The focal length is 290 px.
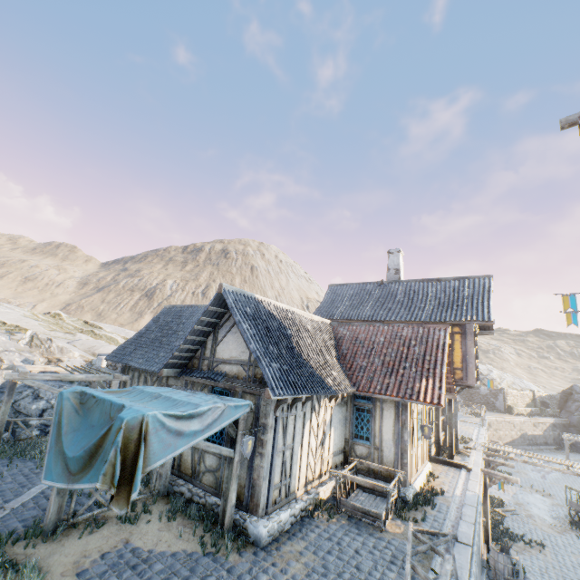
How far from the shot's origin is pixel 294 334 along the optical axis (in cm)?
1106

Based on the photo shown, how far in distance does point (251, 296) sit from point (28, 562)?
25.2 ft

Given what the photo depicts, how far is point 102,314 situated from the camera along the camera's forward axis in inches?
2633

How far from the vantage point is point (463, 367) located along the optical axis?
14430 millimetres

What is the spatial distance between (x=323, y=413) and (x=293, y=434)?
74.8 inches

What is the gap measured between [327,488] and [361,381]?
3919 millimetres

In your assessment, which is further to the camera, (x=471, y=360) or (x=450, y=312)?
(x=450, y=312)

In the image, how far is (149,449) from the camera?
5434 mm

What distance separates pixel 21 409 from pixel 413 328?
17786mm

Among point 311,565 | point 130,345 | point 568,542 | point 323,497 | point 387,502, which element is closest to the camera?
point 311,565

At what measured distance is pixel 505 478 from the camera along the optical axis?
43.4 feet

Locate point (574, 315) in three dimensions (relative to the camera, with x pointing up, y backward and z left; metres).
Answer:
(-0.85, -9.54, -9.35)

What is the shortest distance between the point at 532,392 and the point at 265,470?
1931 inches

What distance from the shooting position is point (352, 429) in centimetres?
1146

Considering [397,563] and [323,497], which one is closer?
[397,563]

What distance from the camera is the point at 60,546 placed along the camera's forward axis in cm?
616

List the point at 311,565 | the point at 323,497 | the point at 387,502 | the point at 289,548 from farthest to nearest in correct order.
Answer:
the point at 323,497 → the point at 387,502 → the point at 289,548 → the point at 311,565

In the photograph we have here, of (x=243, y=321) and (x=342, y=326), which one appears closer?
(x=243, y=321)

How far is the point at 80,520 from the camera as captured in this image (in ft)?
22.9

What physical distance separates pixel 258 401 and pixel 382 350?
662cm

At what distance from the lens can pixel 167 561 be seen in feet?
19.9

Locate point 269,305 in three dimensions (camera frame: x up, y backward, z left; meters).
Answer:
(-0.60, -10.92, 0.77)

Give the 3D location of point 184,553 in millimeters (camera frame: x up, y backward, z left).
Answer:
(-5773, -6359, 2315)
